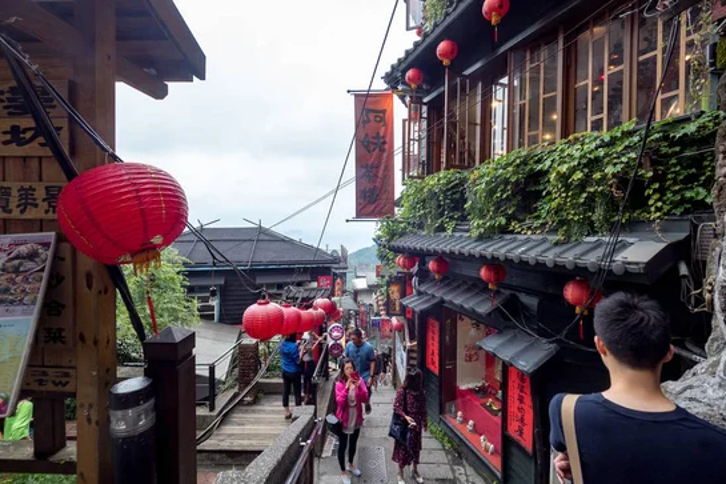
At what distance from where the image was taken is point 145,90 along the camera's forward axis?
4486 mm

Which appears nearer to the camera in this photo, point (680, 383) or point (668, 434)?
point (668, 434)

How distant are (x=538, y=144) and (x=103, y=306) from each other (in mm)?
6762

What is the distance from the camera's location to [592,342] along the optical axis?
5.88m

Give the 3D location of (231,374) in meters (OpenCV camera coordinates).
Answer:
(-4.57, 4.57, 12.83)

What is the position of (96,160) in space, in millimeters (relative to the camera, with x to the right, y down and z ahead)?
(-2263, -694, 3109)

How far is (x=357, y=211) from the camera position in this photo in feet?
37.8

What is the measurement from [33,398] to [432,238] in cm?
751

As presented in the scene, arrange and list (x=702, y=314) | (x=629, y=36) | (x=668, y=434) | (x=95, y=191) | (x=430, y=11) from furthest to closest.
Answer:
(x=430, y=11), (x=629, y=36), (x=702, y=314), (x=95, y=191), (x=668, y=434)

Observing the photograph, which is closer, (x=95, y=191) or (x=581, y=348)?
(x=95, y=191)

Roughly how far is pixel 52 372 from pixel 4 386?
44 centimetres

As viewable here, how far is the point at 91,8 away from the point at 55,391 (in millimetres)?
3240

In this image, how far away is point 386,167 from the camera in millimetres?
11508

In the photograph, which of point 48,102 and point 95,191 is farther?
point 48,102

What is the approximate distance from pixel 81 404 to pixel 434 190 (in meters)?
7.79

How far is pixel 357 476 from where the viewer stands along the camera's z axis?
25.0 feet

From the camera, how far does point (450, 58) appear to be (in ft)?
29.7

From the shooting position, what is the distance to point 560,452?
205 cm

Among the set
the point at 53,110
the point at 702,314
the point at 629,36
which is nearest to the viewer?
the point at 53,110

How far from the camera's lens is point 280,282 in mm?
22038

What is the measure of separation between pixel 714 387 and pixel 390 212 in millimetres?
9259

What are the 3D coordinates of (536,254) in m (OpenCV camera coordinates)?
(2.47, 0.17, 5.18)

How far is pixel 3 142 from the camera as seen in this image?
3132mm
